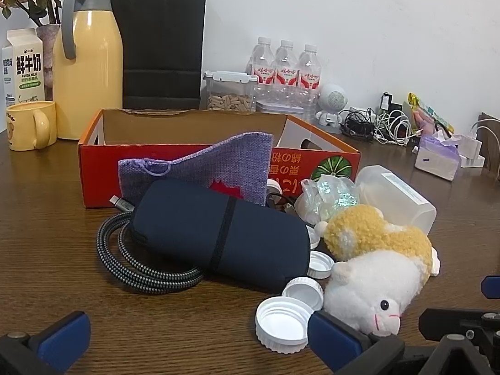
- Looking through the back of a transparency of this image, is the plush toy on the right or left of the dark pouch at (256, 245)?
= left
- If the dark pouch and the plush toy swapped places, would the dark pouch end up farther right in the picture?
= yes
